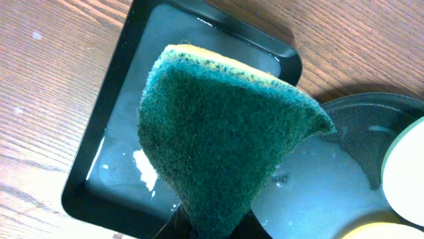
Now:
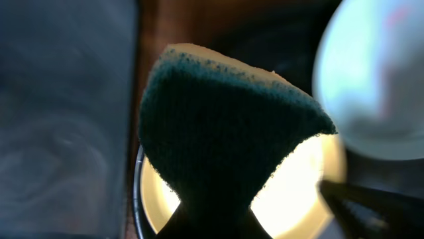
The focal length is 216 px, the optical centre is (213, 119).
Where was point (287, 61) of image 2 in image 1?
[359, 126]
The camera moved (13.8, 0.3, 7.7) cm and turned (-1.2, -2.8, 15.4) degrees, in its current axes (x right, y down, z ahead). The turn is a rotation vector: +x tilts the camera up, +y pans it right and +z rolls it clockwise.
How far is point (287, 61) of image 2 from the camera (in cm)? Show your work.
In image 1: (359, 126)
Lens distortion: small
Corrected for the turn = (359, 126) rotated by (1.2, 2.8, -15.4) degrees = (371, 80)
Disparity in x = 371 − 287 = 84 px
Pixels from centre = 371 − 213 = 158 px
Depth = (focal length × move right − pixels from centre × move ahead) ÷ disparity = (216 × 13.8 − 158 × 7.7) ÷ 84 = (2980.8 − 1216.6) ÷ 84 = 1764.2 ÷ 84 = 21.0 cm
